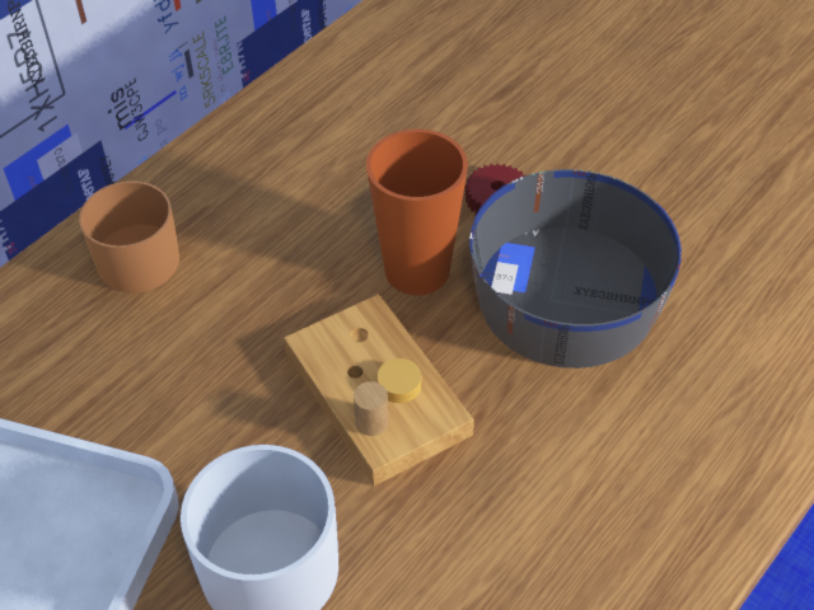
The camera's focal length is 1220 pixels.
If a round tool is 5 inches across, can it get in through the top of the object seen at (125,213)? no
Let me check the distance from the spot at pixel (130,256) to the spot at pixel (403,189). 7 inches
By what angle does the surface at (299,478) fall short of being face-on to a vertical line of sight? 89°
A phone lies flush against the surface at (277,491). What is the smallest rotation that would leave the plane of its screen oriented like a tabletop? 88°
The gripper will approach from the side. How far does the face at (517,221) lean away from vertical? 10°
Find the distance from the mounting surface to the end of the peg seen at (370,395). 1 inch
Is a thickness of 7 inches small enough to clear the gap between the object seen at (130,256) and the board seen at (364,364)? no
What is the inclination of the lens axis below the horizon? 51°
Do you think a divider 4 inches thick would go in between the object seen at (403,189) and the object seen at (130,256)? yes
